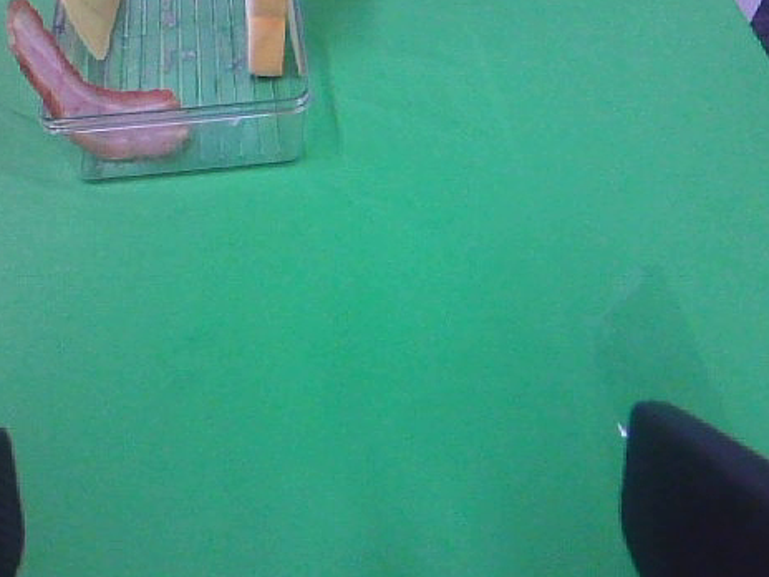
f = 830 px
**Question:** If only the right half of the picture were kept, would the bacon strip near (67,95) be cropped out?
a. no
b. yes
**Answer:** b

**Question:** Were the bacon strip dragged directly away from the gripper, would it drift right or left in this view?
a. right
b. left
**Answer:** b

